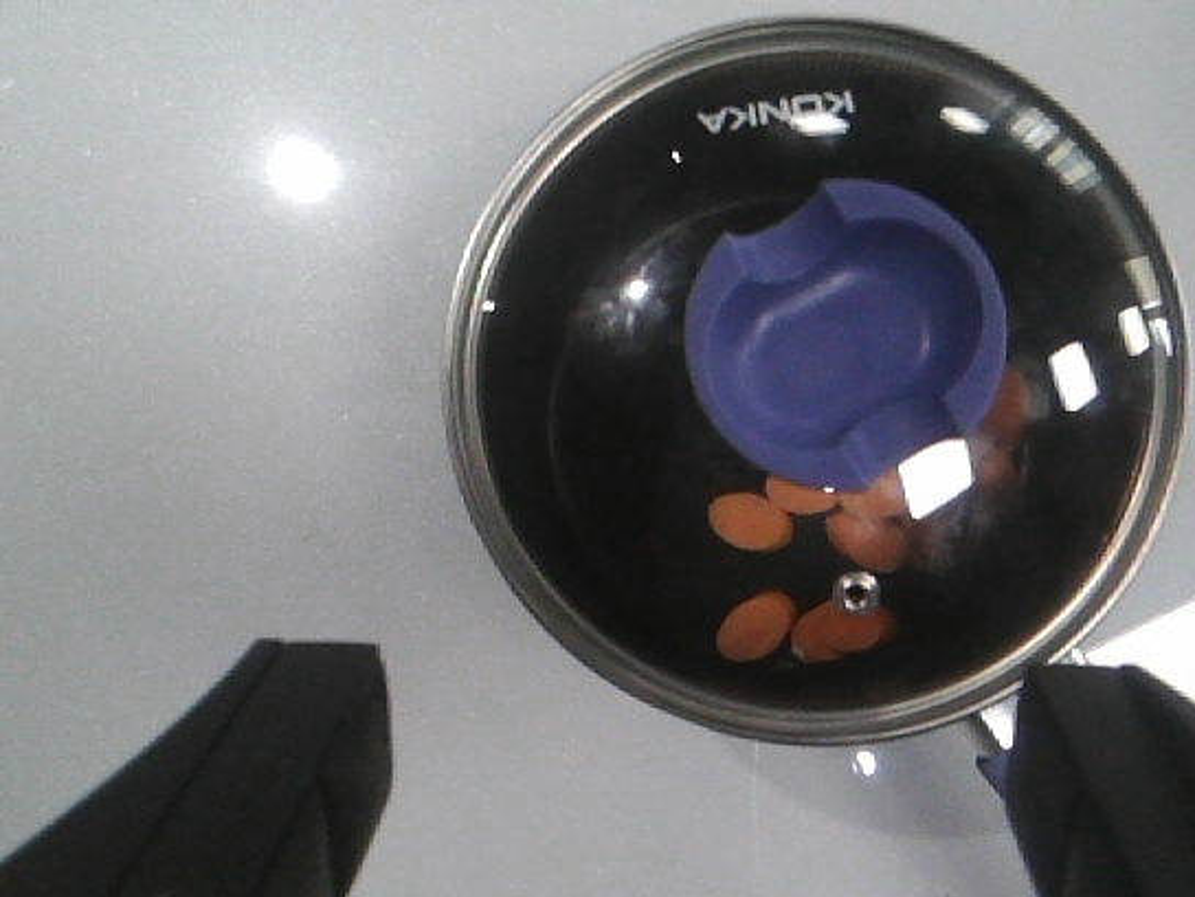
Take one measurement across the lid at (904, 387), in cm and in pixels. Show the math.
Actual size ≈ 16.9 cm
Edge pixels: (450, 356), (1180, 406)
Size in pixels = √((1180 − 450)² + (406 − 356)²) = 732 px
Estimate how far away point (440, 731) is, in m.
0.33
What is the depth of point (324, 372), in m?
0.34
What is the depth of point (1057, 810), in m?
0.10
